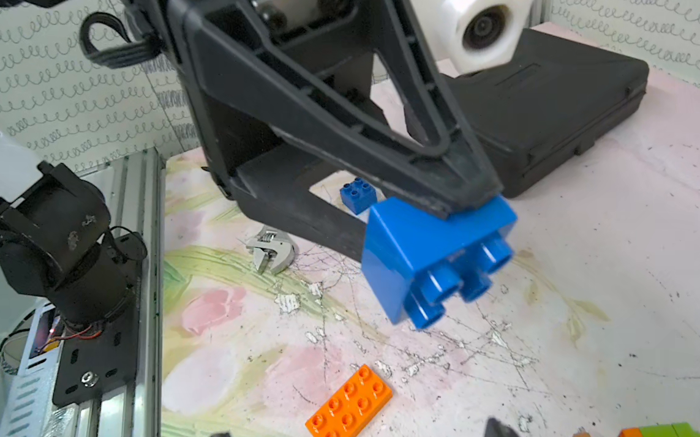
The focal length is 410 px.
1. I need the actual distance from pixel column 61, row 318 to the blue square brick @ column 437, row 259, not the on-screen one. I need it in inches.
18.1 inches.
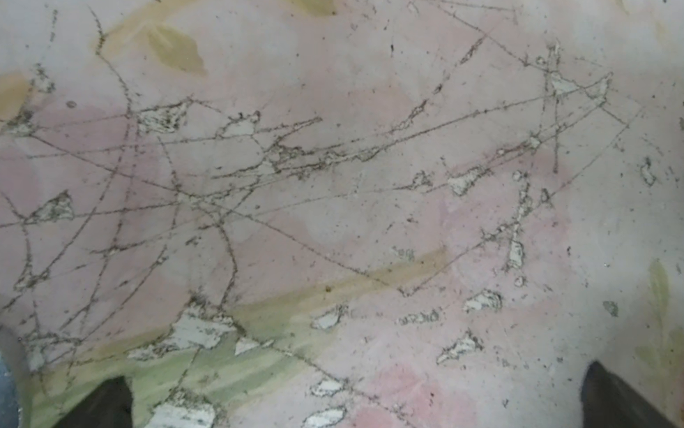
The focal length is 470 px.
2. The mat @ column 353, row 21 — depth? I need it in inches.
6.6 inches.
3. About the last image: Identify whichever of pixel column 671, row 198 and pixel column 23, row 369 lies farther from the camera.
Pixel column 671, row 198.
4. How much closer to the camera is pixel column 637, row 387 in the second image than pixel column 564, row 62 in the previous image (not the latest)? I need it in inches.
10.9 inches.
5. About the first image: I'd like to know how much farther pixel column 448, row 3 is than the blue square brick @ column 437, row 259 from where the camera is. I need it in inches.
2.6 inches.
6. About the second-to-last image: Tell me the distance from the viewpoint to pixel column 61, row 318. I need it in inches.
16.7 inches.
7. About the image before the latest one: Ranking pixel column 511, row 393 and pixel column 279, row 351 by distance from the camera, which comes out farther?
Pixel column 279, row 351.
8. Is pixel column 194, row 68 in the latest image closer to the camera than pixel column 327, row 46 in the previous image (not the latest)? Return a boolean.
False
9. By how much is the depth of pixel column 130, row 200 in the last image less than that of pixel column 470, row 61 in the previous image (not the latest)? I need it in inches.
1.4 inches.
